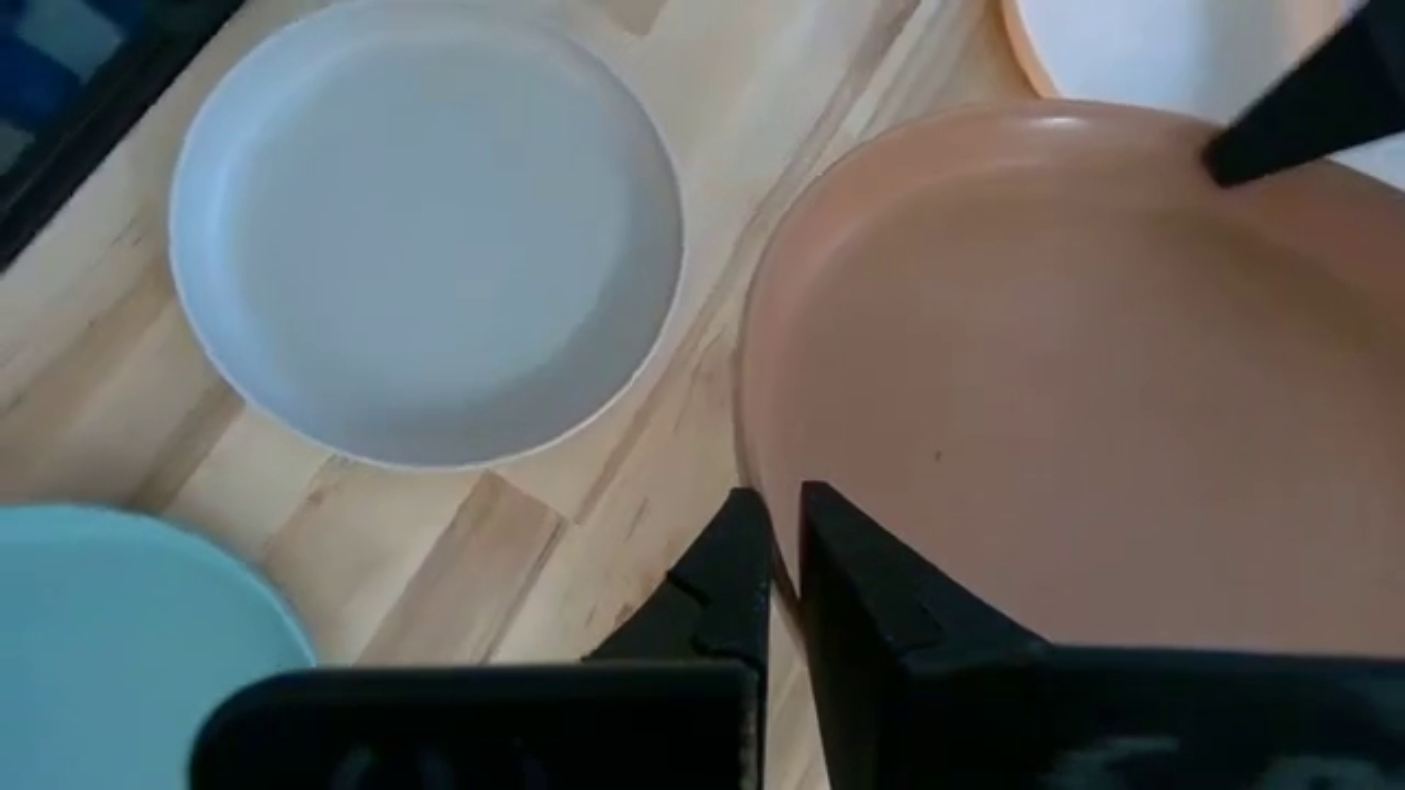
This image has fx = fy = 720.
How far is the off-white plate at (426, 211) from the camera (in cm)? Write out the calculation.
Real size ≈ 18.8 cm
Edge pixels: (172, 233), (681, 233)
Apparent size = 681 − 172 = 509 px
Depth = focal length × real size ÷ apparent size = 720 × 18.8 ÷ 509 = 26.6 cm
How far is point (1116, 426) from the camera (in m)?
0.152
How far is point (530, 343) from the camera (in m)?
0.288
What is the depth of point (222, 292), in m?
0.263
